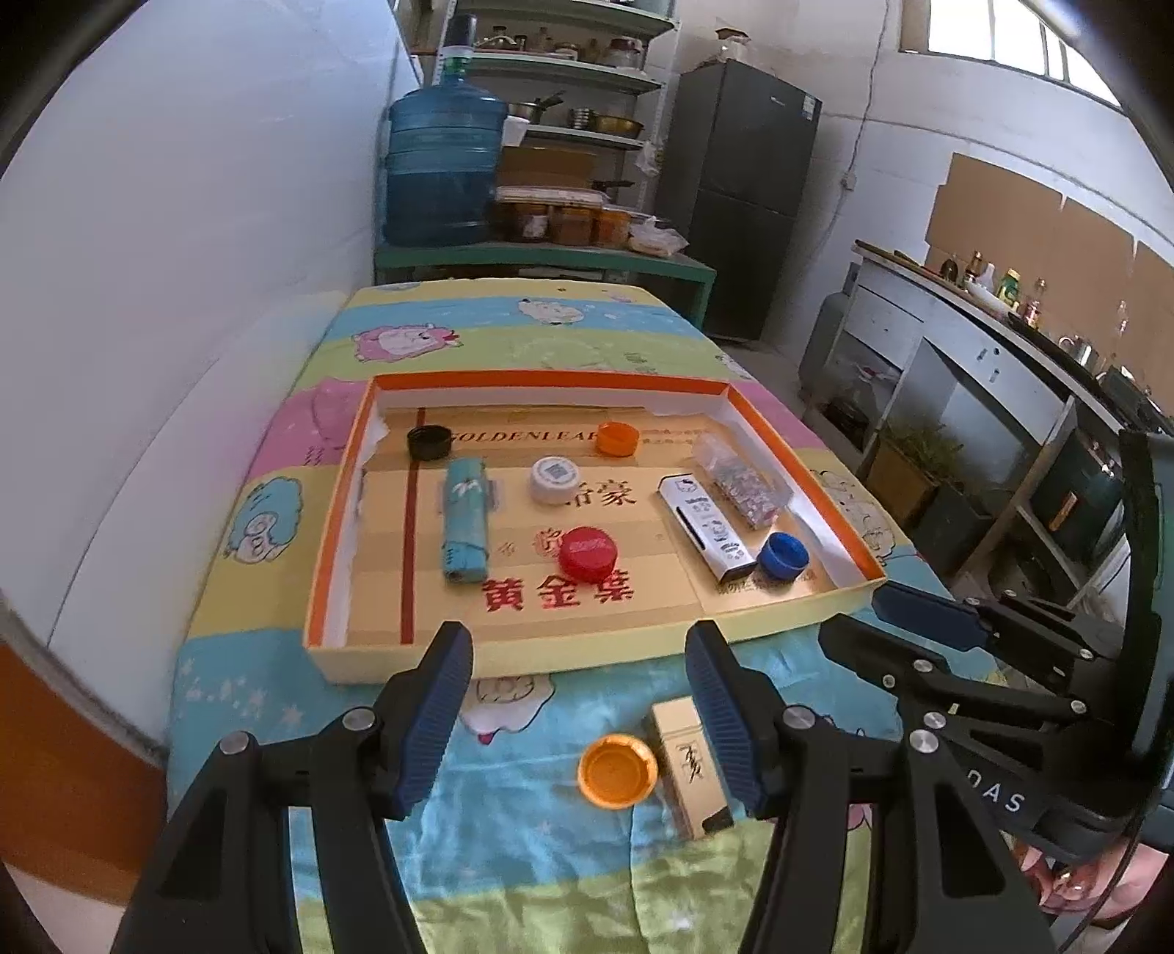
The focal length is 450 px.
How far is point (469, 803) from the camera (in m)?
0.142
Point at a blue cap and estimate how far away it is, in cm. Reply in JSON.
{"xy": [784, 558], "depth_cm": 25.9}
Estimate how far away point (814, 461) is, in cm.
36.9
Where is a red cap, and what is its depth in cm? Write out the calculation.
Location: (588, 555)
Endpoints: (559, 550), (616, 558)
Apparent size = √((616 - 559)² + (558 - 550)²) = 58 px
Physical size ≈ 3.0 cm
Depth = focal length × physical size / apparent size = 450 × 3.0 / 58 = 23.3 cm
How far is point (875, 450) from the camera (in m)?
1.209
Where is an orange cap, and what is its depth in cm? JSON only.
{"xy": [617, 766], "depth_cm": 15.9}
